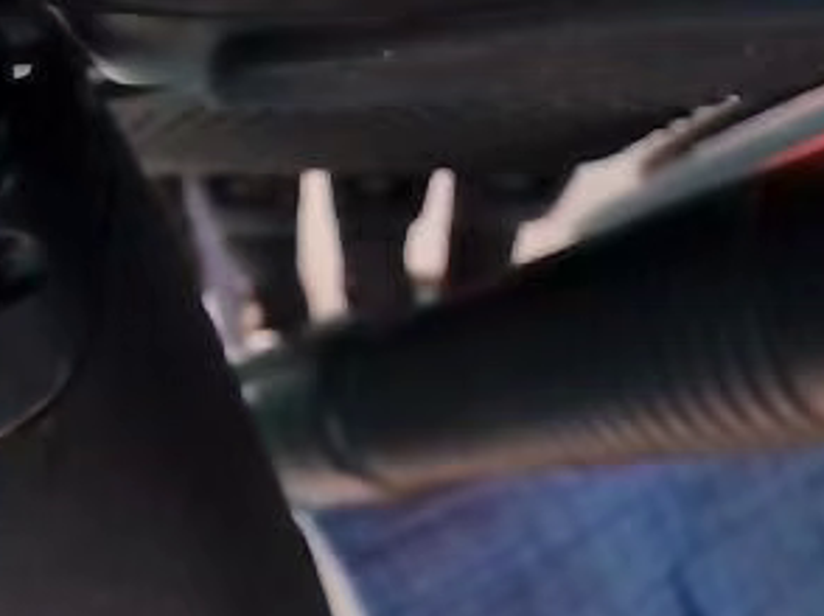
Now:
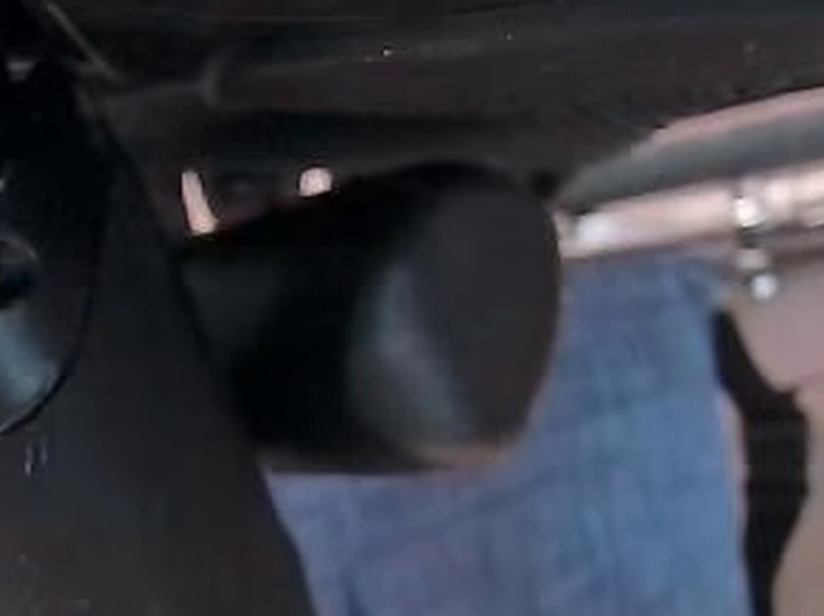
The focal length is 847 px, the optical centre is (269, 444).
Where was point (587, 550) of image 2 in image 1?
out of view
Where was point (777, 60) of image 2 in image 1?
on the gripper
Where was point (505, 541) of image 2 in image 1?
out of view
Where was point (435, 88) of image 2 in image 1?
on the gripper
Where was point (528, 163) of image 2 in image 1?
on the gripper
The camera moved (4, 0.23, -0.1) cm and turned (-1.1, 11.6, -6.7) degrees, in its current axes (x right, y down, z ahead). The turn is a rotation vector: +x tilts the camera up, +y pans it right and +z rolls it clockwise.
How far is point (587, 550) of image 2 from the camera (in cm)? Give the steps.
In image 1: out of view, so can't triangulate
Depth ~ 36.7 cm
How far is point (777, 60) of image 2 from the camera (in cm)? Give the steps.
In image 1: it moves with the camera, so can't triangulate
Depth ~ 6.2 cm
